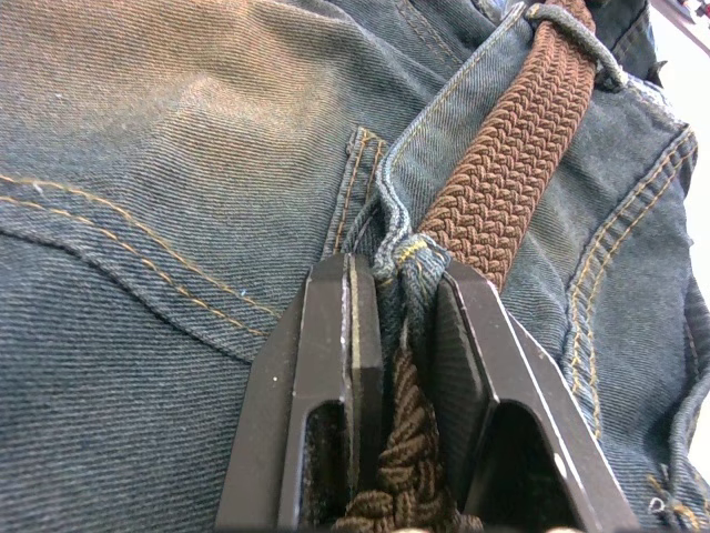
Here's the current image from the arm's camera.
is the spot at pixel <621, 234> nearer to camera compared to the spot at pixel <317, 134>
A. No B. Yes
Answer:
A.
Distance between the spot at pixel <621, 234> and the spot at pixel <557, 253> please
Round it.
Answer:
4 cm.
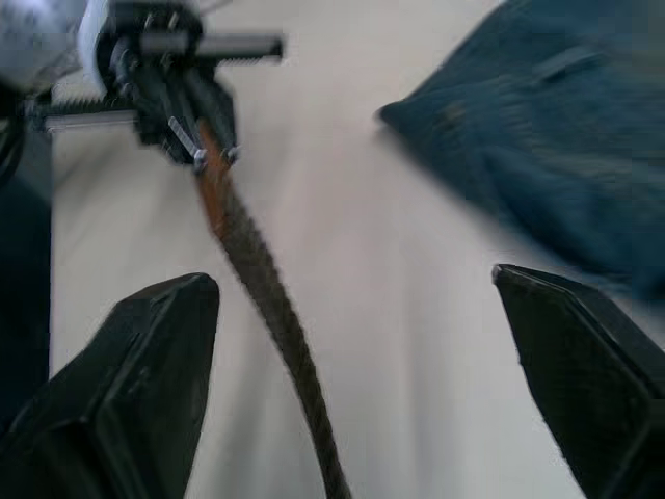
is the spot at pixel <293, 151> nearer to camera compared to the spot at pixel <88, 36>
A. Yes B. No
Answer:
B.
Distance between the spot at pixel <384, 201> and the spot at pixel <293, 151> please
A. 14 cm B. 21 cm C. 32 cm D. 9 cm
Answer:
D.
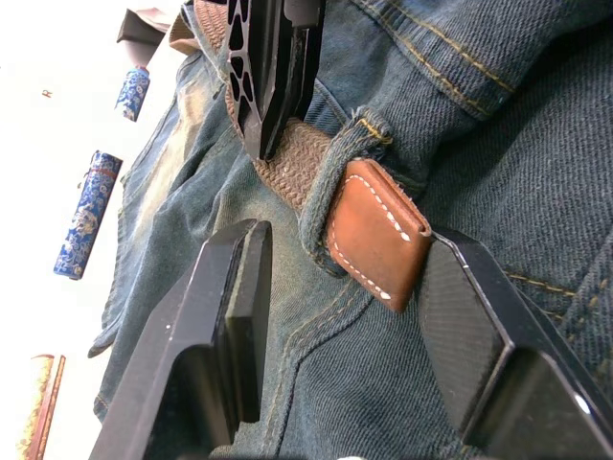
is the spot at pixel <242, 105> nearer to camera compared to the spot at pixel <319, 333>
A. No B. Yes
Answer:
A.
Distance between the spot at pixel <242, 105> and the spot at pixel <375, 109> please
A. 3 cm B. 13 cm C. 6 cm
Answer:
C.
